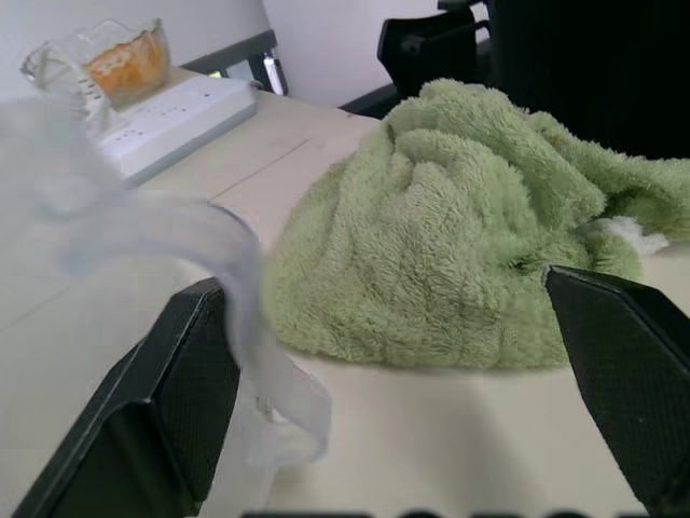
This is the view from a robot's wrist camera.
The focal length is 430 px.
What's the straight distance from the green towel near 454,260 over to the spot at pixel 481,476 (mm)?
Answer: It comes to 64 mm.
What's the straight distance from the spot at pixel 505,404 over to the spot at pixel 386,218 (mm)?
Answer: It comes to 75 mm.
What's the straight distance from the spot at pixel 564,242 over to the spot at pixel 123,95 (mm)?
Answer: It comes to 471 mm.
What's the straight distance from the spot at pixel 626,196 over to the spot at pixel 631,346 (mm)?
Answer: It comes to 115 mm.
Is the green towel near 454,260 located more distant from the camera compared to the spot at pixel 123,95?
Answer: no
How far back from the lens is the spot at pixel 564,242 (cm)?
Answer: 15.7 cm or so.
